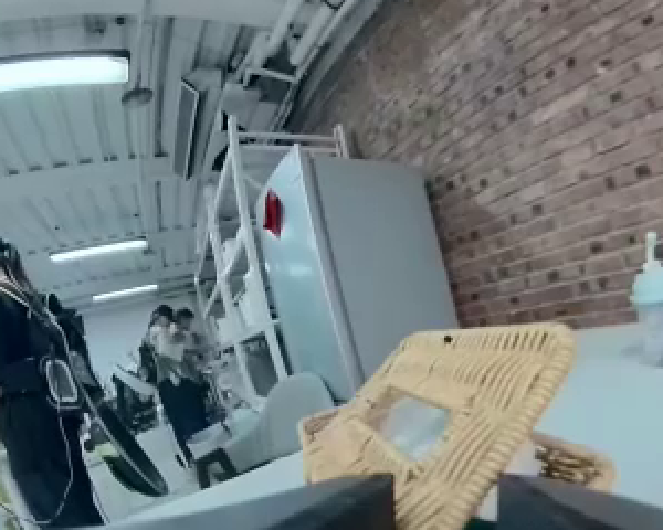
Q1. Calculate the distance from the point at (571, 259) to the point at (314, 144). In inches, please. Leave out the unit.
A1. 58.2

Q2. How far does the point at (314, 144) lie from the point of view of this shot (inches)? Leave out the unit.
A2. 74.8

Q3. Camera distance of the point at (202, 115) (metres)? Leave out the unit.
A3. 2.510

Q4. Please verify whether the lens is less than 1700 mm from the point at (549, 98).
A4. yes

